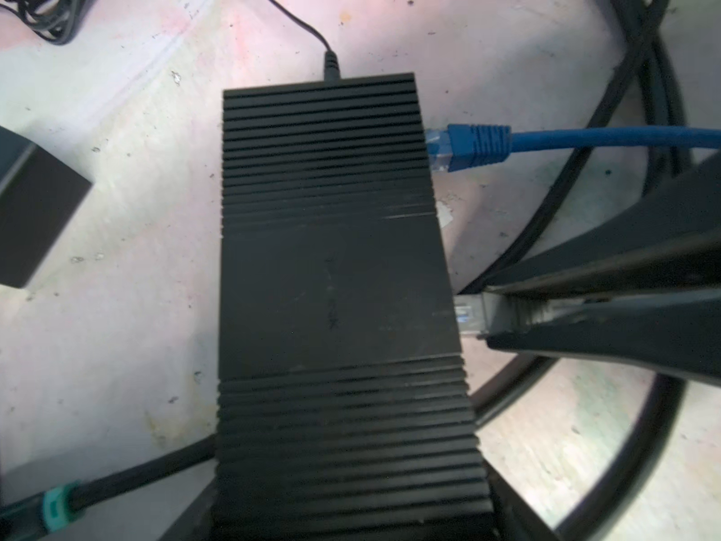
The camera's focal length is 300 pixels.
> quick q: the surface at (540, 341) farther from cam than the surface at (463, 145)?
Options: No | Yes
No
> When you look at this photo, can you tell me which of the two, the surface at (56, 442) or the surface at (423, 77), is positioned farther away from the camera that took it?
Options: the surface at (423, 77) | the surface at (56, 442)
the surface at (423, 77)
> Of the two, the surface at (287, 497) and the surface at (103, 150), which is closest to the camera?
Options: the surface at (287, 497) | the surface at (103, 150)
the surface at (287, 497)
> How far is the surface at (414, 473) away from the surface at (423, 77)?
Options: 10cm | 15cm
15cm
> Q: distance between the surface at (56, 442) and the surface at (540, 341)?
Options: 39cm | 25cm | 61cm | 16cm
16cm
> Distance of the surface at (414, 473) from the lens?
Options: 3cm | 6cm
6cm
